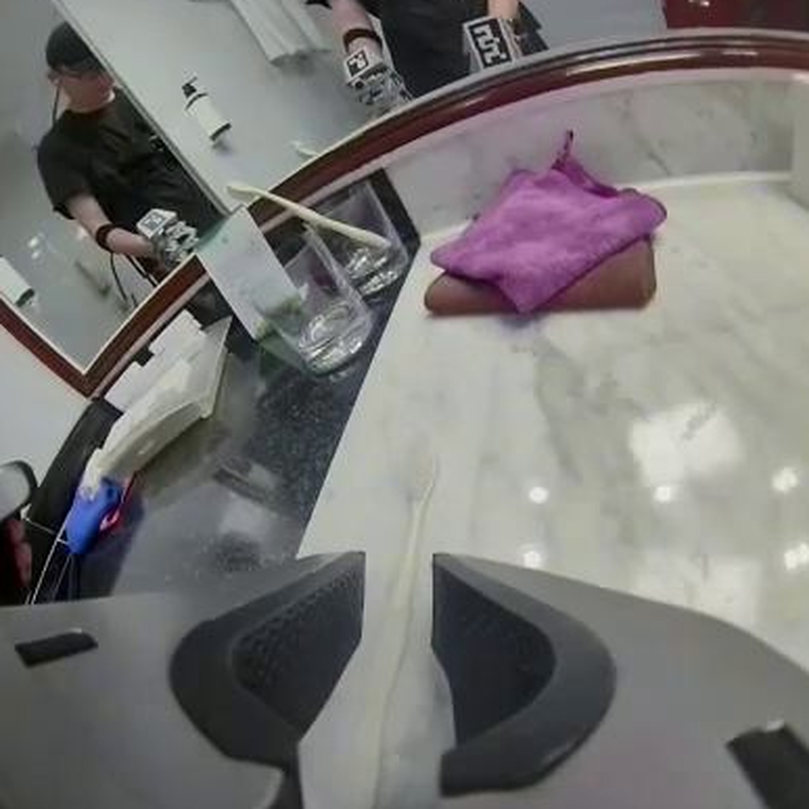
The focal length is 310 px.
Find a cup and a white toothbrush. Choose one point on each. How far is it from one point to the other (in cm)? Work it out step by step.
Cup: at (322, 318), depth ≈ 24.4 cm
White toothbrush: at (360, 237), depth ≈ 29.0 cm
Difference across the image ≈ 9.7 cm
Depth difference = 29.0 − 24.4 = 4.6 cm
Straight-line distance = √(difference across the image² + depth difference²) = √(9.7² + 4.6²) = 10.7 cm
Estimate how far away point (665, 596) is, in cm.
8.3
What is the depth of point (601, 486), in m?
0.12
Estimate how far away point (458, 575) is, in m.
0.09
